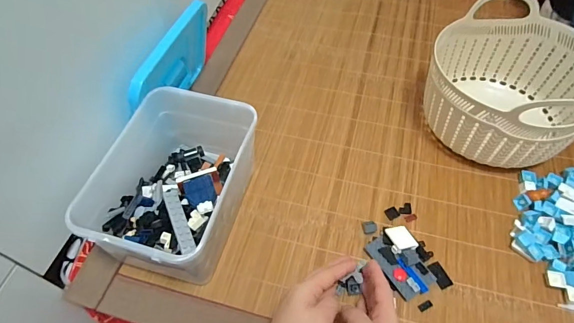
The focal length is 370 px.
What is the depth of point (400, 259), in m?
0.444
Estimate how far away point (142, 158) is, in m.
0.403
